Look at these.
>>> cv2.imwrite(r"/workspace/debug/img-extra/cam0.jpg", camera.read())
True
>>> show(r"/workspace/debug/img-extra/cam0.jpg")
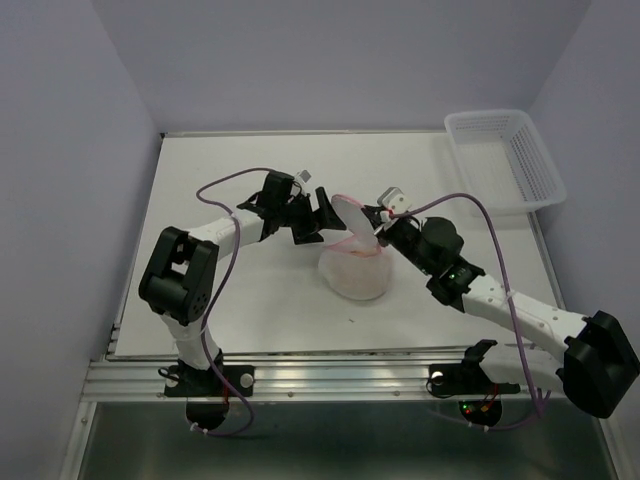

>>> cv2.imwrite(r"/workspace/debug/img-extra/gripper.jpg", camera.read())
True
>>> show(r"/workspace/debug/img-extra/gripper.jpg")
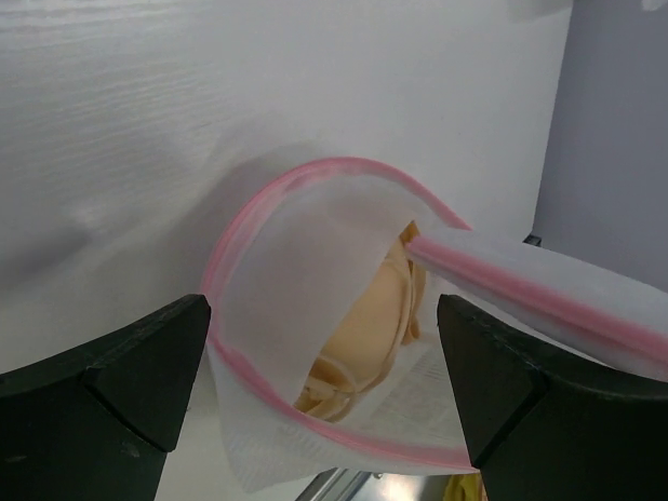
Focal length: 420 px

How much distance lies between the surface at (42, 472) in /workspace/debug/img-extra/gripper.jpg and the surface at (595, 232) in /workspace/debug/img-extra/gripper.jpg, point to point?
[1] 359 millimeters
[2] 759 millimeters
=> 2
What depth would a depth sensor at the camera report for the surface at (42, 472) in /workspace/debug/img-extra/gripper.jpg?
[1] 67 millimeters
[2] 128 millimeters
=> 1
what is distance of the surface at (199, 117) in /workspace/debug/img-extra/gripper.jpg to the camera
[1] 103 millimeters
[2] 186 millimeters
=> 2
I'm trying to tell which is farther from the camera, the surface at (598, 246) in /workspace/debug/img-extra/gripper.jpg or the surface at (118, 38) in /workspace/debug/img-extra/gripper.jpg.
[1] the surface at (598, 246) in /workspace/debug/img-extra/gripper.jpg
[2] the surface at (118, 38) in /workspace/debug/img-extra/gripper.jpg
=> 1
